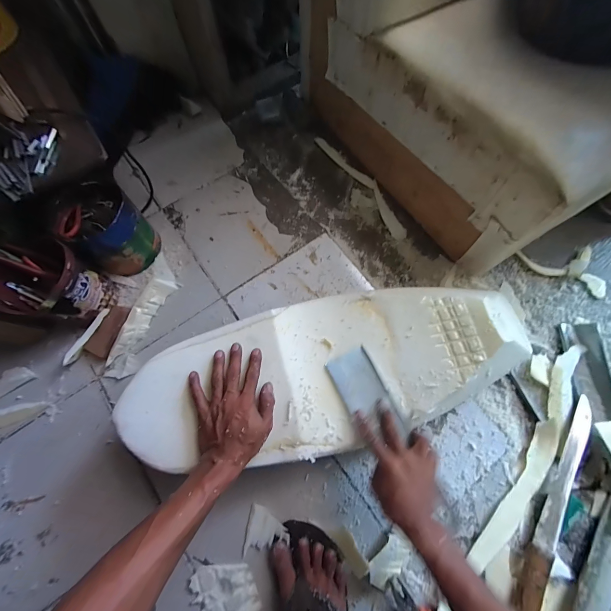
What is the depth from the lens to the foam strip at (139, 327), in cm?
62.9
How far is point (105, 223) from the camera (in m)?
0.566
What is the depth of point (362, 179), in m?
0.773
